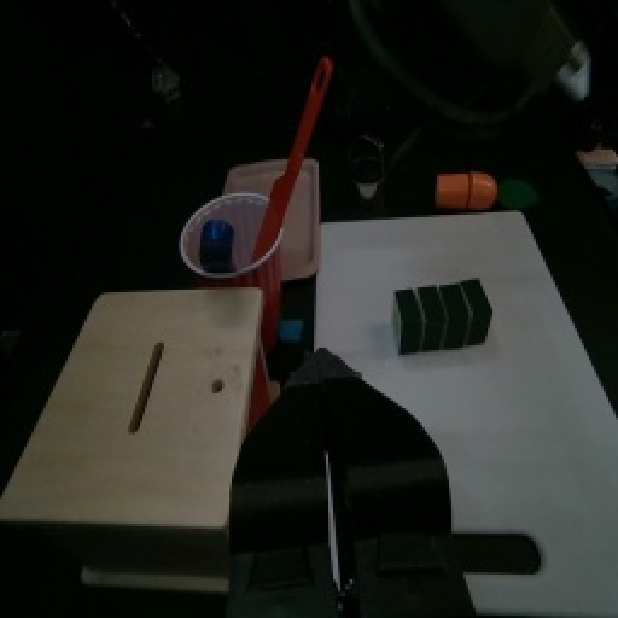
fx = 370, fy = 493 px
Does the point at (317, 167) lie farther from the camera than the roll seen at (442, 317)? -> yes
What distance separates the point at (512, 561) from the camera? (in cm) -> 26.2cm.
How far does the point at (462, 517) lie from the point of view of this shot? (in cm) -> Its depth is about 28.2cm.
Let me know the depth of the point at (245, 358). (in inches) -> About 9.9in.
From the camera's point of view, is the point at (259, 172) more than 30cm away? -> yes
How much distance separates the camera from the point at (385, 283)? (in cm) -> I'd estimate 43.4cm.
